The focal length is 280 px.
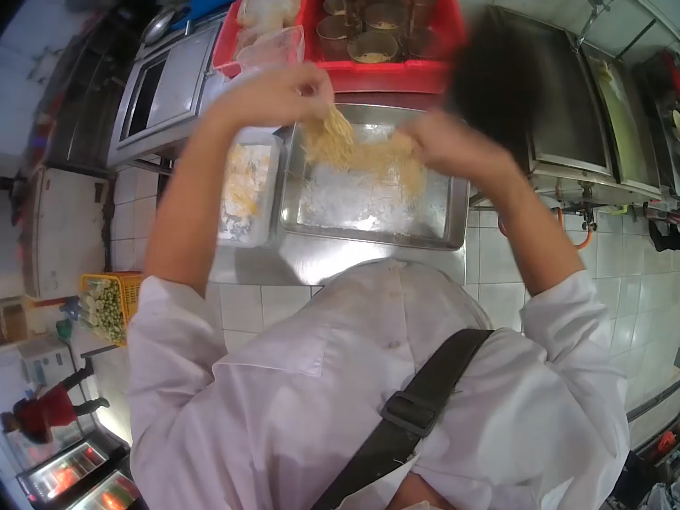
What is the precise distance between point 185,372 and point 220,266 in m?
0.421

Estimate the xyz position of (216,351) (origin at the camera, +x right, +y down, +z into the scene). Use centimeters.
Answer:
(-12.6, 9.7, 24.6)

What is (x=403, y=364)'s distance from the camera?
8.03 inches

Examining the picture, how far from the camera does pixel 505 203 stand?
253 mm

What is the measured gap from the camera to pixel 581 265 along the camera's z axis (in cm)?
24.2

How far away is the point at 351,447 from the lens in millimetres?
149

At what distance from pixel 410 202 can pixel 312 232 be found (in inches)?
8.38

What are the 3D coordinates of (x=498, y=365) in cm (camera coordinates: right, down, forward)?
(12.8, 9.1, 18.4)

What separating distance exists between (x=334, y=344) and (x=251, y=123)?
8.70 inches

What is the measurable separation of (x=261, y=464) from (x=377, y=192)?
512mm

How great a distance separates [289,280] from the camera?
576 millimetres

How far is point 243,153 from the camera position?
0.583 m

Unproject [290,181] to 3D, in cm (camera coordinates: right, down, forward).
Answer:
(-10.6, -15.5, 56.5)

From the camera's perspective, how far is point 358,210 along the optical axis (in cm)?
56.1

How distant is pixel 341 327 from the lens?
24.9cm

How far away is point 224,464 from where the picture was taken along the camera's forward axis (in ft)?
0.450
